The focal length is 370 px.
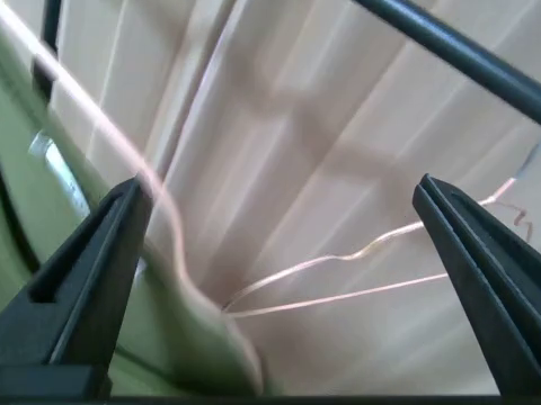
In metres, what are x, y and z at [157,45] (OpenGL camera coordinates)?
(-0.188, 0.262, -0.596)

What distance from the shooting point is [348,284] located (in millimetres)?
693

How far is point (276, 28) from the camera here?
1.664 feet

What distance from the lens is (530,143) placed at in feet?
1.493

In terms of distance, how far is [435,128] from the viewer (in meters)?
0.492

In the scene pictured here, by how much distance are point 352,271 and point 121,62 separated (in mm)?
569

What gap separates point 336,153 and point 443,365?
450 mm

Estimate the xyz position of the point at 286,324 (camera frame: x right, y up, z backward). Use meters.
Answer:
(0.037, -0.277, -0.825)

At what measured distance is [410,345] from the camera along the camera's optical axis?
2.263 ft

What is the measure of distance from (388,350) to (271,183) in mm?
407

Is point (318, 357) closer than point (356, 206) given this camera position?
No

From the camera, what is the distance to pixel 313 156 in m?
0.592

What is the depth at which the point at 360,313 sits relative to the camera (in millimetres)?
716

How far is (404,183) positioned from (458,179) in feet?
0.236

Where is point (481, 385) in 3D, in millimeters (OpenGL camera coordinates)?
(387, -335, -668)

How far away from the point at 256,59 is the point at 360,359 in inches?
24.82

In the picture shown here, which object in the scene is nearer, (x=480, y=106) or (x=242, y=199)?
(x=480, y=106)

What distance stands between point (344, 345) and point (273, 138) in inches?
18.54

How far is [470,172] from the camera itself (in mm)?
503

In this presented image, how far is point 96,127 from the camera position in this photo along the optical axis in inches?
30.36
